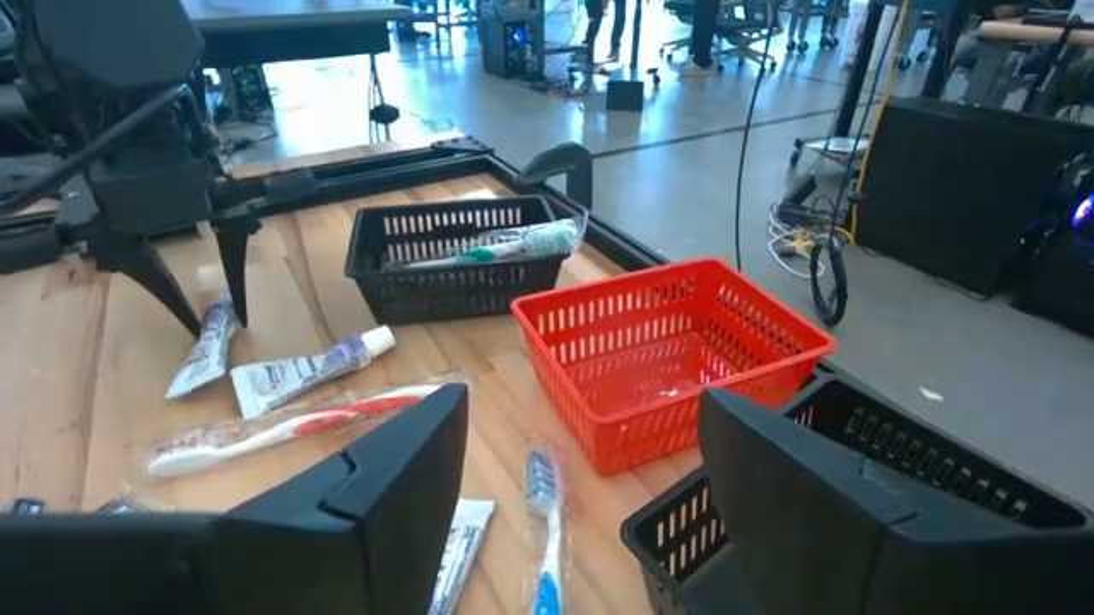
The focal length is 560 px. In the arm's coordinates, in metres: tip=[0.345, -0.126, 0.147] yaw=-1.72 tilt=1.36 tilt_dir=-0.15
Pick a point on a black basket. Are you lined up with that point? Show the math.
Black basket: at (453, 262)
Spot straight below the gripper: below the picture
Offset right in the picture ≈ -0.076 m
Offset up in the picture ≈ 0.283 m
Picture right, in the arm's axes = (cos(yaw), sin(yaw)) = (cos(-1.72), sin(-1.72)) = (-0.149, -0.989)
Picture up, in the arm's axes = (-sin(yaw), cos(yaw)) = (0.989, -0.149)
Move = offset right · picture right + offset up · picture up = -0.076 · (-0.149, -0.989) + 0.283 · (0.989, -0.149) = (0.291, 0.033) m
New position = tip + move = (0.345, -0.126) + (0.291, 0.033) = (0.636, -0.093) m
Length of the move = √(0.291² + 0.033²) = 0.293 m
Lined up (within 0.02 m)? 0.293 ≥ 0.02, so no
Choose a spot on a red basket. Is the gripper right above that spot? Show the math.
Red basket: at (676, 349)
Spot straight below the gripper: below the picture
Offset right in the picture ≈ 0.080 m
Offset up in the picture ≈ 0.222 m
Picture right, in the arm's axes = (cos(yaw), sin(yaw)) = (cos(-1.72), sin(-1.72)) = (-0.149, -0.989)
Picture up, in the arm's axes = (-sin(yaw), cos(yaw)) = (0.989, -0.149)
Move = offset right · picture right + offset up · picture up = 0.080 · (-0.149, -0.989) + 0.222 · (0.989, -0.149) = (0.208, -0.112) m
New position = tip + move = (0.345, -0.126) + (0.208, -0.112) = (0.553, -0.238) m
Length of the move = √(0.208² + (-0.112)²) = 0.236 m
Lined up (within 0.02 m)? 0.236 ≥ 0.02, so no
